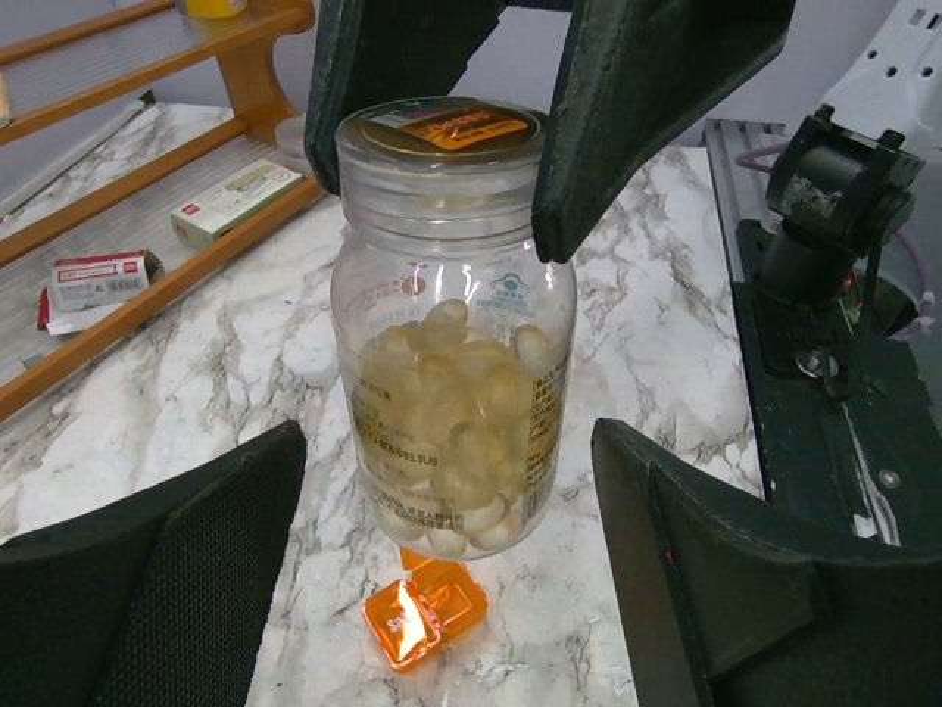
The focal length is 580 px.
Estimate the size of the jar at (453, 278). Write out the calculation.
True size ≈ 9.6 cm
Edge pixels: (453, 97), (453, 558)
Size in the image = 558 − 97 = 461 px
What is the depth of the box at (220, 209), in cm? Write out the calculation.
True size ≈ 11.9 cm
Edge pixels: (179, 235), (286, 168)
Size in the image = √((286 − 179)² + (235 − 168)²) = 126 px
Distance = focal length × true size ÷ size in the image = 580 × 11.9 ÷ 126 = 54.8 cm
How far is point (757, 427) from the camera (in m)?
0.402
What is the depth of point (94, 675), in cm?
6.7
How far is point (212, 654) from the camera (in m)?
0.095
